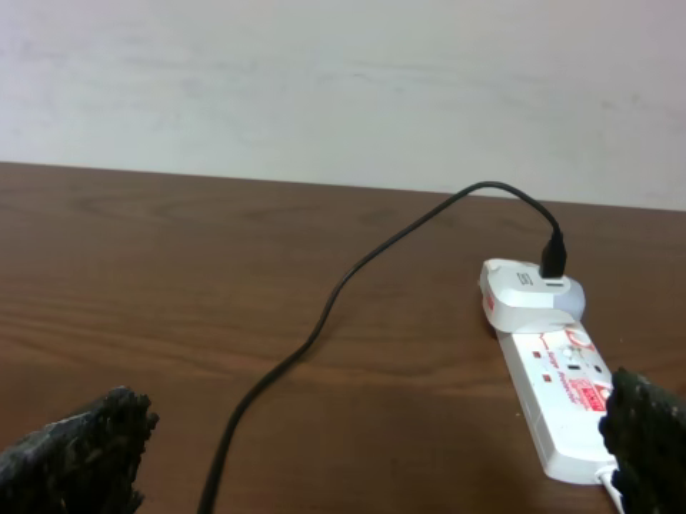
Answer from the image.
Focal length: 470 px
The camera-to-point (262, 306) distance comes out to 39.6 cm.
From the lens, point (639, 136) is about 56.5 cm away.
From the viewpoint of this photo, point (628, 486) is 8.6 cm away.
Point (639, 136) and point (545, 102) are 13.3 cm apart.
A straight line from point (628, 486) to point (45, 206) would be 61.0 cm long.
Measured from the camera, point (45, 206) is 53.9 cm away.
